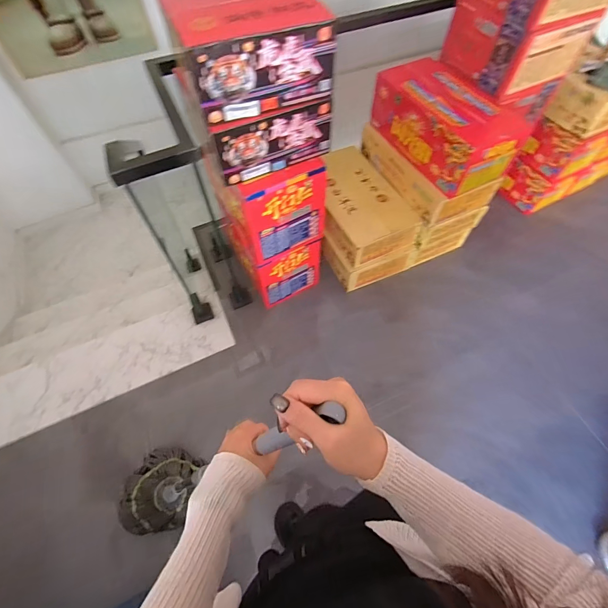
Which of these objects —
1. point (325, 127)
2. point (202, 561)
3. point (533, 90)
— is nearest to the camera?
point (202, 561)

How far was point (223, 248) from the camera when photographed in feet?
5.410

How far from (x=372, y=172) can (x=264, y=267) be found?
752 millimetres

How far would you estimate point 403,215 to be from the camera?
1.527 meters

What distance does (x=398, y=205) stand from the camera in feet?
5.021

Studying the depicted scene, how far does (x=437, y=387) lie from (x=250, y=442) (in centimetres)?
132.1

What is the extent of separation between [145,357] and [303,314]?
829 mm

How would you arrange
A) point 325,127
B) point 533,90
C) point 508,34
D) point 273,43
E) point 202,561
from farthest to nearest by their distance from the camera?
point 533,90 > point 508,34 > point 325,127 > point 273,43 > point 202,561

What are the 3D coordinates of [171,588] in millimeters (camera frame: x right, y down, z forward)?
(-132, 280, 366)

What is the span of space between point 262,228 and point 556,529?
57.25 inches

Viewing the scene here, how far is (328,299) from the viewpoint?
1.893 m

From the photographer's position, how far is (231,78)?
768mm

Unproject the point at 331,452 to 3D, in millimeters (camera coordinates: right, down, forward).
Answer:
(23, 119, 290)

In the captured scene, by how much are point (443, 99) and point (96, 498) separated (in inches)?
89.74

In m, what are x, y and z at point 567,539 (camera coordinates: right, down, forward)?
(0.885, 0.778, 1.208)

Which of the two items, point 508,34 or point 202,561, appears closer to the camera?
point 202,561

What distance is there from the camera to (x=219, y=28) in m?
0.742

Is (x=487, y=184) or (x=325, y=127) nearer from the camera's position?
(x=325, y=127)

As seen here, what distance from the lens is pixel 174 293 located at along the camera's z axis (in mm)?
1903

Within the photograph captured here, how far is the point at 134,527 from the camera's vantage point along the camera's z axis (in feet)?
3.935

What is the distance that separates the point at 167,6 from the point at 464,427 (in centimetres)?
179.0

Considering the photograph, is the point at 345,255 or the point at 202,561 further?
the point at 345,255

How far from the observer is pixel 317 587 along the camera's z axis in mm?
387
